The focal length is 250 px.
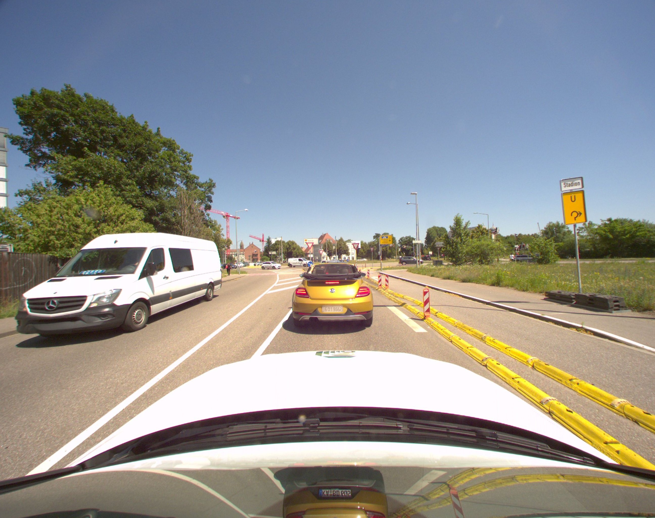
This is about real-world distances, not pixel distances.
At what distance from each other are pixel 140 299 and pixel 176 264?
1916mm

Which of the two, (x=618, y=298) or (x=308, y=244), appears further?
(x=308, y=244)

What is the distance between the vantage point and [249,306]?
843cm

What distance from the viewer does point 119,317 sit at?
564 cm

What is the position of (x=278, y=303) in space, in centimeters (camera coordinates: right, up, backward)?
(-190, -161, -872)

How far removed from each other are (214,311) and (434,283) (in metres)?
11.0

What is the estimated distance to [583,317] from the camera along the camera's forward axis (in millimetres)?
5581

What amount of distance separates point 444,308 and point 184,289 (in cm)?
832

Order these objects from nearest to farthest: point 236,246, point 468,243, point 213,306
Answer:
1. point 213,306
2. point 468,243
3. point 236,246

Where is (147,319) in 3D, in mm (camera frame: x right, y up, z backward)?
(-4766, -1573, -6321)

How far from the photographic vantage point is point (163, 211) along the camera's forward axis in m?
21.0

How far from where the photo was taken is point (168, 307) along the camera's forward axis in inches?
287

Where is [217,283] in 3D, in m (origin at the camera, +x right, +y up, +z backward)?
(-5.26, -1.20, -11.30)

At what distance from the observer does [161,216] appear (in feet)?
66.4

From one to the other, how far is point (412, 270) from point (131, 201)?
2360 centimetres

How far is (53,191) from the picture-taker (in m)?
15.3

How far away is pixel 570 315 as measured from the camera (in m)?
5.74

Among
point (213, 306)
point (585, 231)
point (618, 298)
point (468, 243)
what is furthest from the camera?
point (585, 231)

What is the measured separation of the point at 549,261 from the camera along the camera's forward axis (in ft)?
90.7

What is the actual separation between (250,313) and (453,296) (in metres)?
7.52

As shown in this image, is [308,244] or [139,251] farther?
[308,244]

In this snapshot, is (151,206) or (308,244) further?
(308,244)

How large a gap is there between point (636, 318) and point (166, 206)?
26.3 m
